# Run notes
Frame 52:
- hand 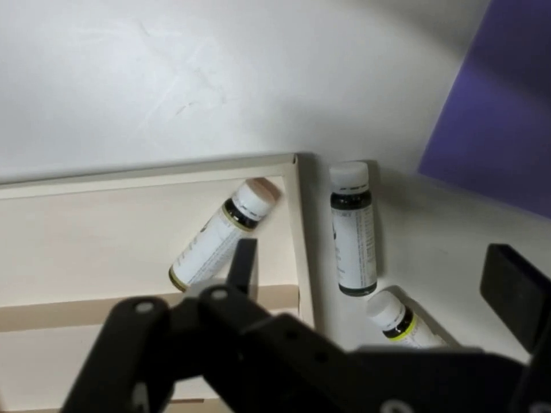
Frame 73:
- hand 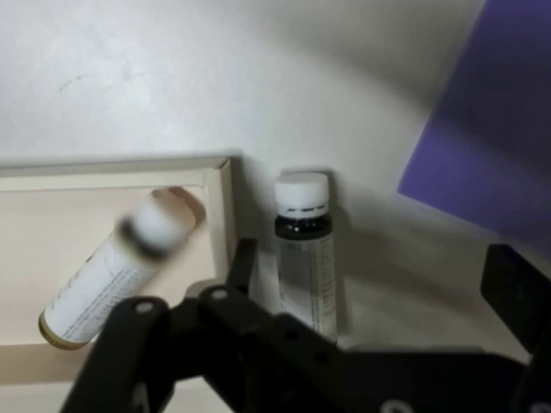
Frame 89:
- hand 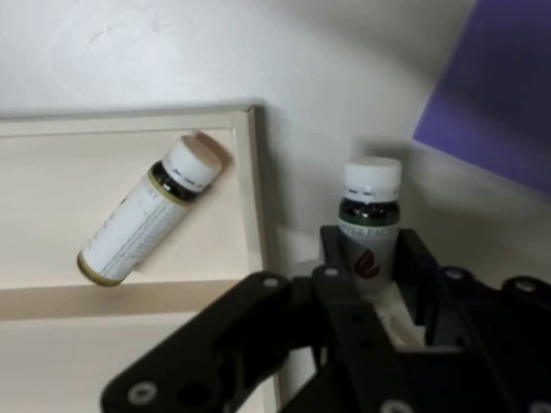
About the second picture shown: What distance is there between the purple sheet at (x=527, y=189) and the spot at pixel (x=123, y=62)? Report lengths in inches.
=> 6.9
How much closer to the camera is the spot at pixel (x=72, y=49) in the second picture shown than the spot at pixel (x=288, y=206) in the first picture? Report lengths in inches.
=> 2.5
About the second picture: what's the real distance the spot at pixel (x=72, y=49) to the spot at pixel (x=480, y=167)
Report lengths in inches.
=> 6.7
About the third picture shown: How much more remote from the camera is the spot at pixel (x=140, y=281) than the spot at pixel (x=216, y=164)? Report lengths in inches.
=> 1.5
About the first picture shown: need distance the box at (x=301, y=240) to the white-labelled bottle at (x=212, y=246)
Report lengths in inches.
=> 2.0
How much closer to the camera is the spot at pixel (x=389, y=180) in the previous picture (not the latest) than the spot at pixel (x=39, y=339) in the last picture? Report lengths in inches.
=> 2.2
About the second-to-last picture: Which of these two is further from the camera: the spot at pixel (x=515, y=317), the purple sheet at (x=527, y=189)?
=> purple sheet at (x=527, y=189)
